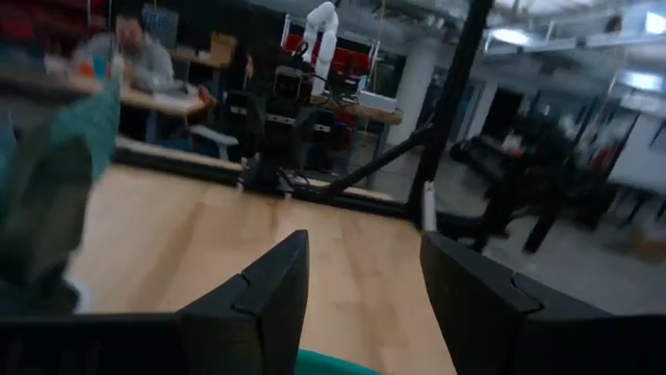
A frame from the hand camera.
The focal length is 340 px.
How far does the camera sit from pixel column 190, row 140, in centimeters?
191.1 cm

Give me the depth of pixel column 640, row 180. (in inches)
154.4 in

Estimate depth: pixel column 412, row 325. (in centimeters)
44.4 cm

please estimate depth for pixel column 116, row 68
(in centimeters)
209.8 cm

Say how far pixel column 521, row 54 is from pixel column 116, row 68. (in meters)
4.754 m

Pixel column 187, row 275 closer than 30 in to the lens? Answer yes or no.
yes

